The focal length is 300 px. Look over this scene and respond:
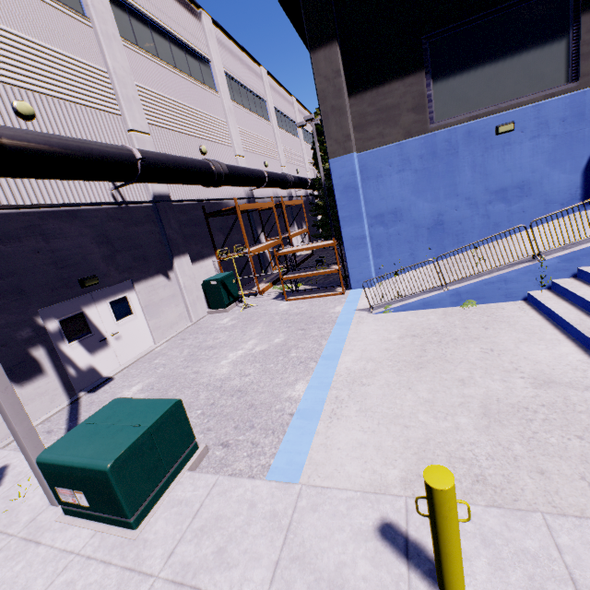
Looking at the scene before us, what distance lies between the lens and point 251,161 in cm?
1992

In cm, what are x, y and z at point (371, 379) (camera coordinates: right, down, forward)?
(151, 166, 580)

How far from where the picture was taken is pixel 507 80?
915cm

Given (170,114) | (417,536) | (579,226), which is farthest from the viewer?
(170,114)

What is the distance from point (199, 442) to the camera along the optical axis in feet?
17.1

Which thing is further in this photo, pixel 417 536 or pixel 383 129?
pixel 383 129

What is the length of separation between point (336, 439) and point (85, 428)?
3.69 m

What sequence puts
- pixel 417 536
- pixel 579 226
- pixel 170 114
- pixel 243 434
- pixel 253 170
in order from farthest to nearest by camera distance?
pixel 253 170, pixel 170 114, pixel 579 226, pixel 243 434, pixel 417 536

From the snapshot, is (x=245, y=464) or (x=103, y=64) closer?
(x=245, y=464)

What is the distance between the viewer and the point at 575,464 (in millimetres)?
3367

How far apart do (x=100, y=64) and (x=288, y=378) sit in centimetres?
1211

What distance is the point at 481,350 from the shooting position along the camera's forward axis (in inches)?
233

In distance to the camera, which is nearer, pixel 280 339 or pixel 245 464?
pixel 245 464

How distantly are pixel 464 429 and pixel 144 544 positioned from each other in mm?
4352

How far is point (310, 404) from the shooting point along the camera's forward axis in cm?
548

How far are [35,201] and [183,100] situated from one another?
931 centimetres

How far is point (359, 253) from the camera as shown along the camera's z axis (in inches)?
455

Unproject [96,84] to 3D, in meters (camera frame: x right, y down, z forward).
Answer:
(-6.58, -6.97, 9.77)

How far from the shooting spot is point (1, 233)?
22.9 ft

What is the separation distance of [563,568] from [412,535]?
1181 millimetres

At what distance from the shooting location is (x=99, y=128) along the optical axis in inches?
381

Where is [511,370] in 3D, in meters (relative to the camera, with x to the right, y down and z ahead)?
(3.78, 1.32, 5.16)

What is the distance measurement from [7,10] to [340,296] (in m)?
12.5
